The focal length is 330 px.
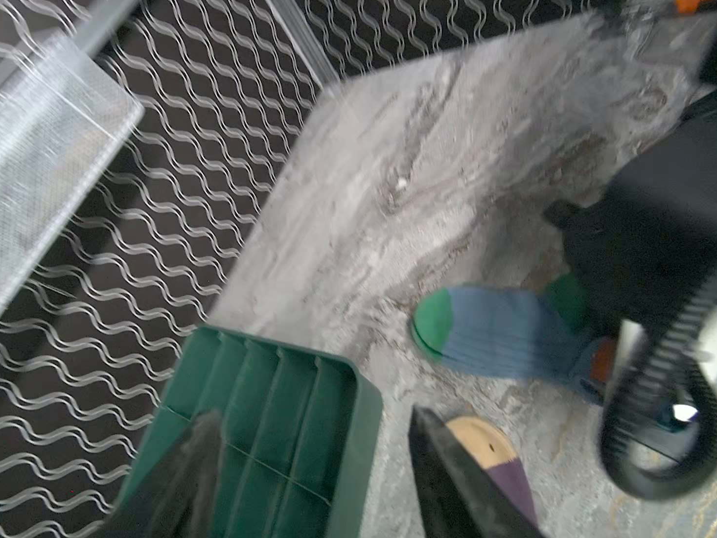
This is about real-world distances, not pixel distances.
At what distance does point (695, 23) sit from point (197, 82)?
28.53 inches

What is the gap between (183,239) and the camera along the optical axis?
591mm

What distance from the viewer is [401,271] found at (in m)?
0.469

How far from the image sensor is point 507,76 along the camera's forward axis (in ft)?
1.755

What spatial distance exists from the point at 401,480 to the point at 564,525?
0.135 metres

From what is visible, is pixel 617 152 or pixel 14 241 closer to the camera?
pixel 14 241

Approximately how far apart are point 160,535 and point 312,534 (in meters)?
0.349

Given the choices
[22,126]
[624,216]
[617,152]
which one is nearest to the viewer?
[624,216]

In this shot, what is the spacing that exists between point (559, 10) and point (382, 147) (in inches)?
13.43

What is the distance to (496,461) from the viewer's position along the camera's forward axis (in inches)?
12.90

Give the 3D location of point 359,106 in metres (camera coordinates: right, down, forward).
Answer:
(-0.002, -0.327, 0.691)

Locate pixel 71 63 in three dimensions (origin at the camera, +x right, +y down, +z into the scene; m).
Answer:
(-0.330, -0.220, 0.323)

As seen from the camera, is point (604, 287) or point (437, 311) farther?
point (437, 311)

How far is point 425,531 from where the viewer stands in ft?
0.302

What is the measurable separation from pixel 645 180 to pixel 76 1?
26.50 inches

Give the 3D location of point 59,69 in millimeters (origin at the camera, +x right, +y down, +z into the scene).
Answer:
(-337, -210, 315)

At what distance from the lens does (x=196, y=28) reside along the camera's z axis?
0.557 m

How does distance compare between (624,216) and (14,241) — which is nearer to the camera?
(624,216)

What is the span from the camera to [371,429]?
1.210 feet

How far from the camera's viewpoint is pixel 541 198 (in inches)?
16.76

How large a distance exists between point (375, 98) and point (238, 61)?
295 mm

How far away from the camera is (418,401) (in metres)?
0.387

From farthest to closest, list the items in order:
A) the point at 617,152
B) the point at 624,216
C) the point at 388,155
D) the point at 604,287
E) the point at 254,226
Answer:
the point at 254,226
the point at 388,155
the point at 617,152
the point at 604,287
the point at 624,216
